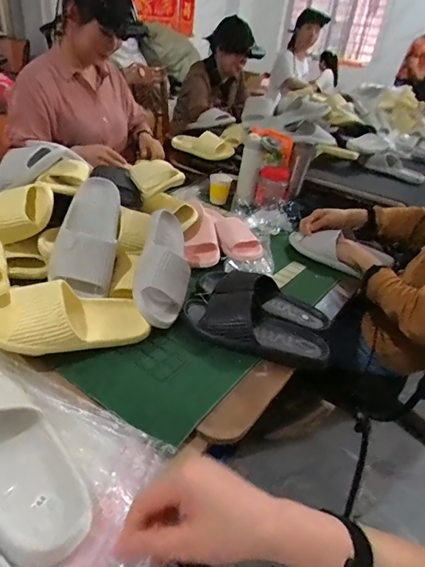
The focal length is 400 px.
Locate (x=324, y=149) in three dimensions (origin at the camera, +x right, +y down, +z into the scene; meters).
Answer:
(0.475, -0.571, 1.682)

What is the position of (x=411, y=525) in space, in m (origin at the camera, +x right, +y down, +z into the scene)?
(0.677, 0.825, 1.350)

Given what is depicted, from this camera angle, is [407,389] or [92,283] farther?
[407,389]

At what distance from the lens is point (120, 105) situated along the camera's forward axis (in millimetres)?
1563

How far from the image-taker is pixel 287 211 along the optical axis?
1228 mm

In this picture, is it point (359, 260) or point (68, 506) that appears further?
point (359, 260)

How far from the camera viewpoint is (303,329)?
0.75 meters

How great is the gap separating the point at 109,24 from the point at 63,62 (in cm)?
20.3

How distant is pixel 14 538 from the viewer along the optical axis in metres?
0.38

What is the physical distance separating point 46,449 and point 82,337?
0.20m

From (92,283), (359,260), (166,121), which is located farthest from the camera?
(166,121)

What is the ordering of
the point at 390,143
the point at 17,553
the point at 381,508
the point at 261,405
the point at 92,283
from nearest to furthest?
1. the point at 17,553
2. the point at 261,405
3. the point at 92,283
4. the point at 381,508
5. the point at 390,143

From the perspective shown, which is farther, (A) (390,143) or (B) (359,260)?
(A) (390,143)

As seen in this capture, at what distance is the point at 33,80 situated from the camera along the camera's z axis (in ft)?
4.22

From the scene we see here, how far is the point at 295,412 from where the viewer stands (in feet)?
4.08

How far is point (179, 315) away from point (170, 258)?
105 millimetres

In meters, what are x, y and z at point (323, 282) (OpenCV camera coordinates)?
(0.293, -0.002, 1.045)

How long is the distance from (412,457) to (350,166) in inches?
47.41

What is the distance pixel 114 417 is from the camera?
0.54 metres

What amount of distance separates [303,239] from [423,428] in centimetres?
106.0

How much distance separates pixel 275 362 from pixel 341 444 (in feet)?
3.02

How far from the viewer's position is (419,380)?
3.460 feet

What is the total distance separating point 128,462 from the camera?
0.47 meters
